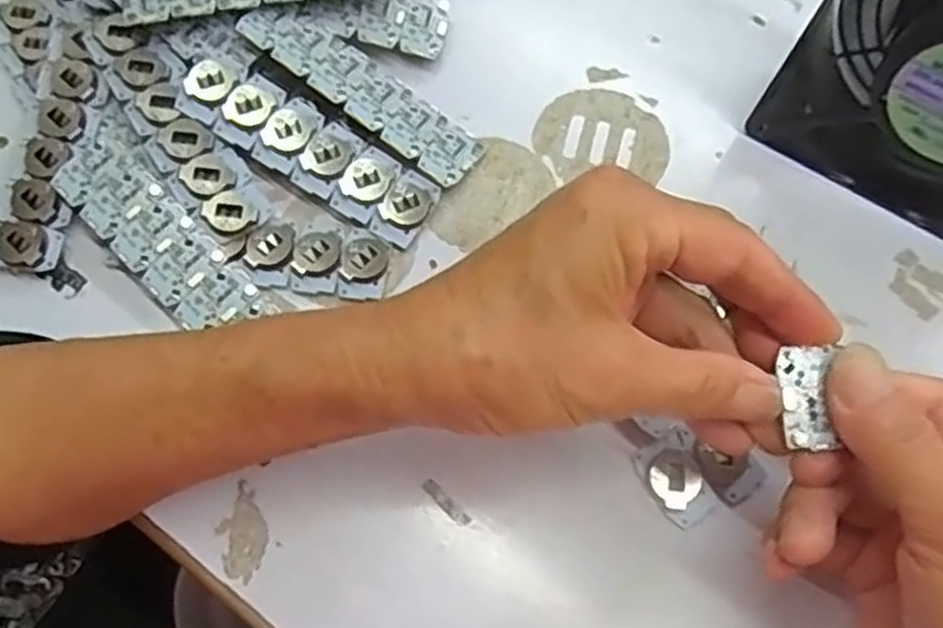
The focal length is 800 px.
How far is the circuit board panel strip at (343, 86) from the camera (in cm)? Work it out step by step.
Edge pixels: (257, 10), (468, 170)
True span ≈ 10.7 cm
Apparent span = √((468 - 257)² + (170 - 10)²) = 265 px
Distance from the camera = focal length · true span / apparent span = 800 · 10.7 / 265 = 32.3 cm
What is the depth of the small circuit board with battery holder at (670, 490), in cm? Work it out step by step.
Edge pixels: (653, 444), (697, 524)
True span ≈ 3.1 cm
Apparent span = √((697 - 653)² + (524 - 444)²) = 91 px
Distance from the camera = focal length · true span / apparent span = 800 · 3.1 / 91 = 27.3 cm
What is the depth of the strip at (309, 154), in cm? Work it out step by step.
Edge pixels: (189, 71), (423, 221)
True span ≈ 10.9 cm
Apparent span = √((423 - 189)² + (221 - 71)²) = 278 px
Distance from the camera = focal length · true span / apparent span = 800 · 10.9 / 278 = 31.4 cm
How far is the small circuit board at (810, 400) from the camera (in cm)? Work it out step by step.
Edge pixels: (804, 345), (809, 452)
True span ≈ 3.1 cm
Apparent span = √((809 - 804)² + (452 - 345)²) = 107 px
Distance from the camera = focal length · true span / apparent span = 800 · 3.1 / 107 = 23.2 cm
